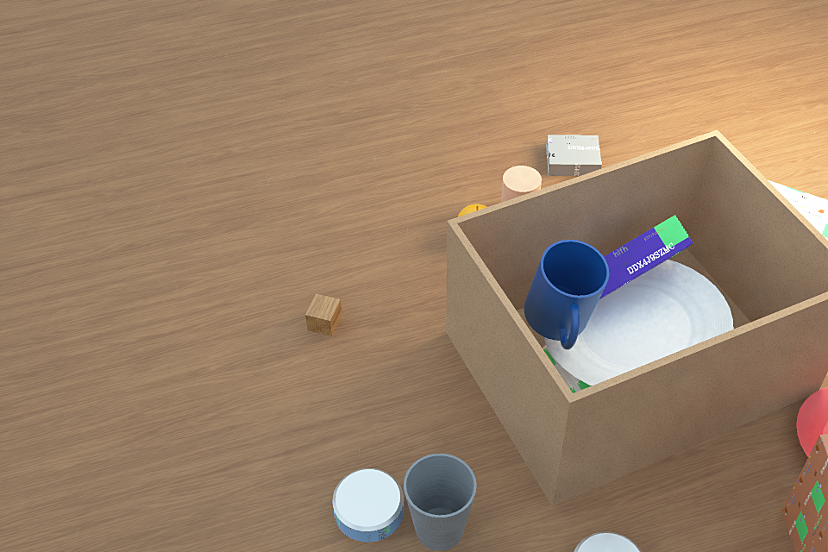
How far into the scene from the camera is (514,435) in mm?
1314

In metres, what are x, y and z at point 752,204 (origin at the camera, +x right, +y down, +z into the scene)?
(0.441, -0.093, 1.355)

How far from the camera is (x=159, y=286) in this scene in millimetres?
1513

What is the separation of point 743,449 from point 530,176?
1.609ft

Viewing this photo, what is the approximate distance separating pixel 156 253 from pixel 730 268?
2.737ft

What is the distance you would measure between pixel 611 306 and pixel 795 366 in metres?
0.241

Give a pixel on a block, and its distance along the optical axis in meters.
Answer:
[323,315], 1.428 meters

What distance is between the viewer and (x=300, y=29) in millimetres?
1931

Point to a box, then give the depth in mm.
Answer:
[573, 154], 1651 mm

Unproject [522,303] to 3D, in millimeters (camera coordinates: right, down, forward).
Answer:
(152, 38, 1462)

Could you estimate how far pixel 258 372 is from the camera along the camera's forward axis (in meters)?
1.408

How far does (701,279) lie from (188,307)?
71.3cm

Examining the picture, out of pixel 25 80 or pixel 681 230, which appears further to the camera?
pixel 25 80

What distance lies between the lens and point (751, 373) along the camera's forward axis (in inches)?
48.96

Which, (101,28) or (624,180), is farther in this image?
(101,28)

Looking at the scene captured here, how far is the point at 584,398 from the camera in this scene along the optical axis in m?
1.109

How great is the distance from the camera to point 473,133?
1.729m

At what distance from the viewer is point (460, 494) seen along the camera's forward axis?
1.226 meters

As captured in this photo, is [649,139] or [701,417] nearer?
[701,417]
